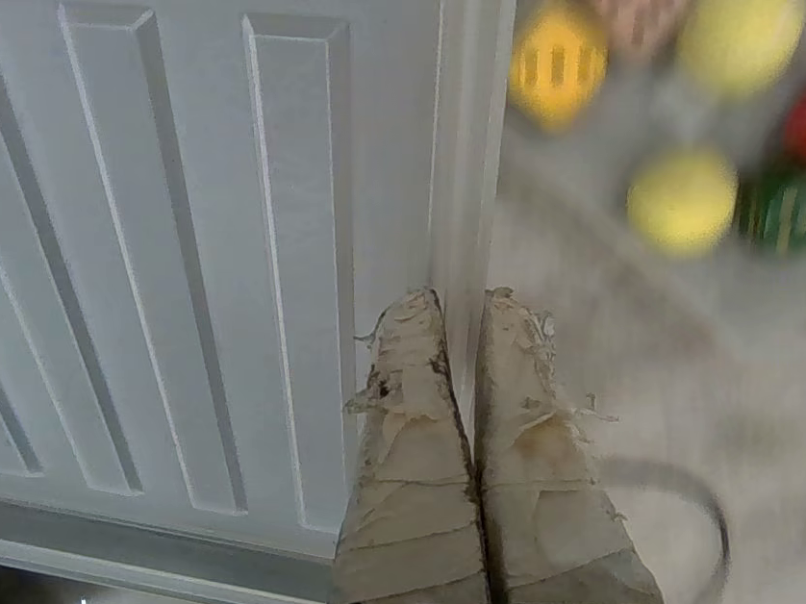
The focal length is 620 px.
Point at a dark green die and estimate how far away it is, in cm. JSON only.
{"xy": [789, 210], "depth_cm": 37.9}
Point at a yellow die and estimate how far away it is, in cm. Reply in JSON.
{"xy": [558, 65], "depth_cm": 34.2}
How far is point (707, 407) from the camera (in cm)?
50.6
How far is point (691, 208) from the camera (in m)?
0.372
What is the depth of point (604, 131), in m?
0.405
